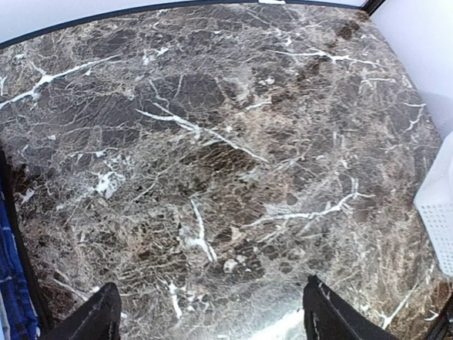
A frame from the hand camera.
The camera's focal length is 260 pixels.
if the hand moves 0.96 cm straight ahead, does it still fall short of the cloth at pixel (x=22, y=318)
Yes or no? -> Yes
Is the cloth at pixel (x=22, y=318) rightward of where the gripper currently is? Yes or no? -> No
